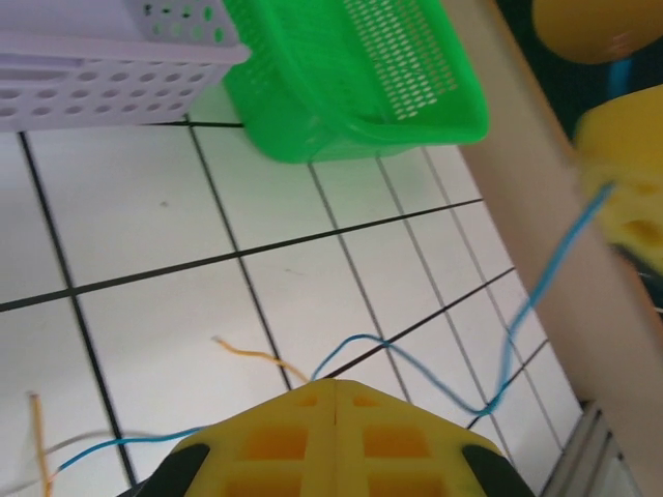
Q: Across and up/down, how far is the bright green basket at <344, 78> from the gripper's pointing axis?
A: To center the bright green basket at <344, 78> on the tool axis, the gripper moves 1.2 centimeters right and 4.4 centimeters up.
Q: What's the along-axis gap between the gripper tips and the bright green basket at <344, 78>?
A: The approach-axis offset between the TCP and the bright green basket at <344, 78> is 39.5 centimeters.
